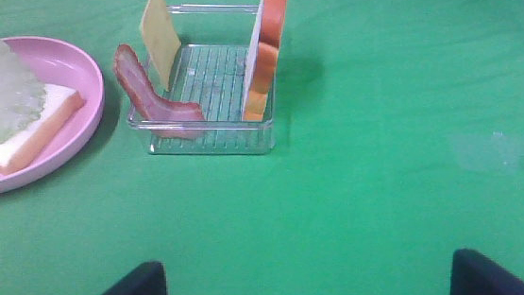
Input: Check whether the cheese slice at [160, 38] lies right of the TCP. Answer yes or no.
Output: No
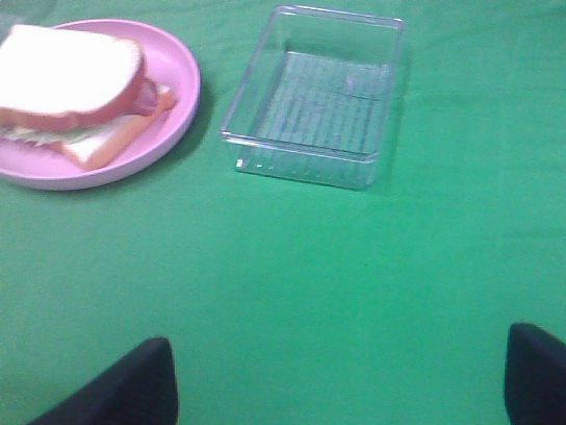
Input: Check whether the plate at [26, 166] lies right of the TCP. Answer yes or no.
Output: No
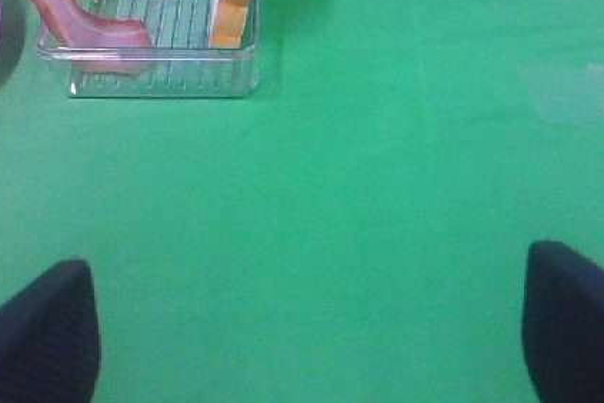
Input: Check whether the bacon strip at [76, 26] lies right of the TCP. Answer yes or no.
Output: No
